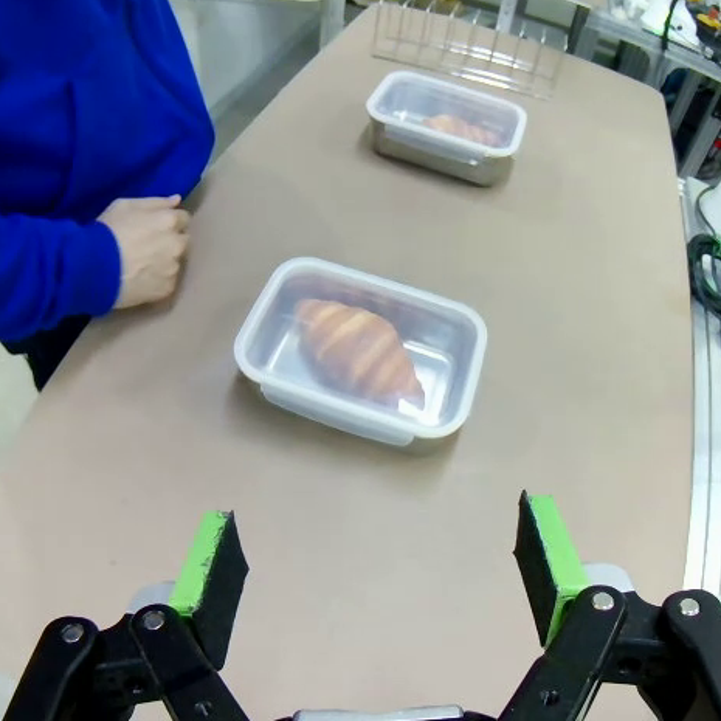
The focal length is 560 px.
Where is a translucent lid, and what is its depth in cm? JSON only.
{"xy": [448, 112], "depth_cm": 71.1}
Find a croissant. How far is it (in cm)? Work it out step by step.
Pixel: (352, 344)
Opposite edges: (301, 331), (415, 371)
Size in pixels = √((415 - 301)² + (371 - 331)²) = 121 px
Physical size ≈ 10.7 cm
Depth = focal length × physical size / size in pixels = 560 × 10.7 / 121 = 49.5 cm
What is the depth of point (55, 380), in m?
0.463
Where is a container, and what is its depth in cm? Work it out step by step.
Pixel: (441, 334)
Opposite edges: (249, 318), (475, 390)
Size in pixels = √((475 - 249)² + (390 - 318)²) = 237 px
Physical size ≈ 19.5 cm
Depth = focal length × physical size / size in pixels = 560 × 19.5 / 237 = 46.1 cm
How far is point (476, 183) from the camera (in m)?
0.668
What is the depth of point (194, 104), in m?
0.538
